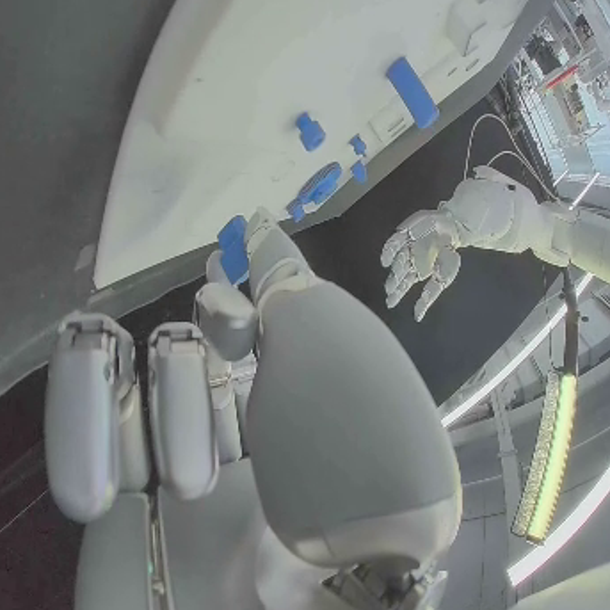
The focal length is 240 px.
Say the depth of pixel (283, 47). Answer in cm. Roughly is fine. I'd estimate 7 cm.
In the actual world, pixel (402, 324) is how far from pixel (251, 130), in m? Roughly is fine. It's about 1.33 m.
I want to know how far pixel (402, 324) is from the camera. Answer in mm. I'd say 1290 mm.
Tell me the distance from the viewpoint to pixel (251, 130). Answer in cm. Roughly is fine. About 10 cm.
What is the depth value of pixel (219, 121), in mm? It's 81 mm away.
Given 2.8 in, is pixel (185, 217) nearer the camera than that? No
